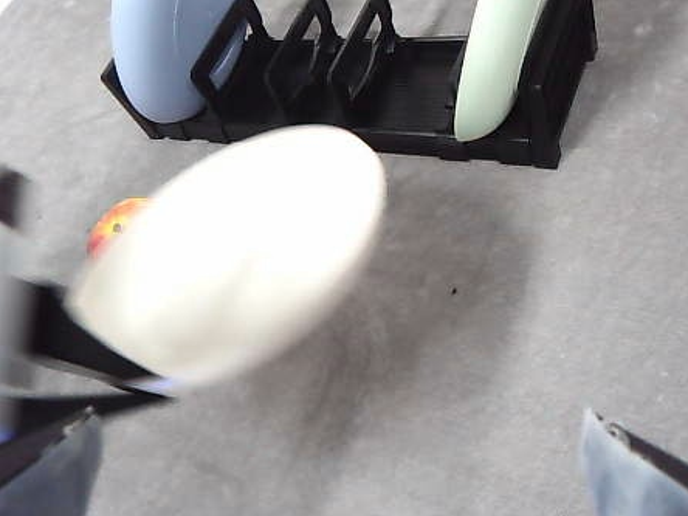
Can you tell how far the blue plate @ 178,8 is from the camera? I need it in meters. 0.543 m
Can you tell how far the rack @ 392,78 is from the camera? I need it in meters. 0.593 m
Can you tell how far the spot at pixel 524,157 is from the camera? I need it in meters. 0.497 m
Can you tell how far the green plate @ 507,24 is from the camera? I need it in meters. 0.381 m
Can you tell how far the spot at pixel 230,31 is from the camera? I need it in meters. 0.624 m
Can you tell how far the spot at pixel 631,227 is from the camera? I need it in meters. 0.444 m
